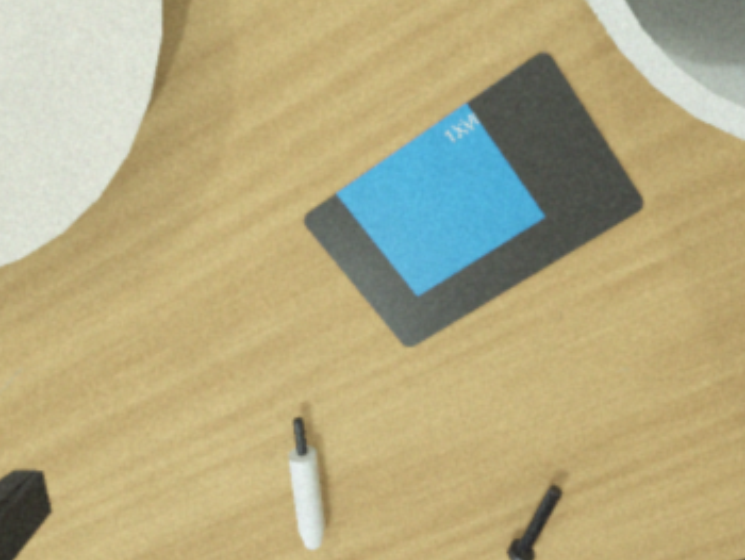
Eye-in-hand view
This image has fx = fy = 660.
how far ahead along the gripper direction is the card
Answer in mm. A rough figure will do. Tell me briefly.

About 111 mm, forward only.

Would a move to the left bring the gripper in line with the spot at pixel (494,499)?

no

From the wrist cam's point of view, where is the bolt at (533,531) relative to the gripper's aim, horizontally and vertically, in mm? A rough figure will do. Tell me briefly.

About 28 mm right and 109 mm down.

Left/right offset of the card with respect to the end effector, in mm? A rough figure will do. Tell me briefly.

Just about 7 mm right.

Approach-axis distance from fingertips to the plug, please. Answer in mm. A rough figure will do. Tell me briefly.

About 110 mm, forward only.

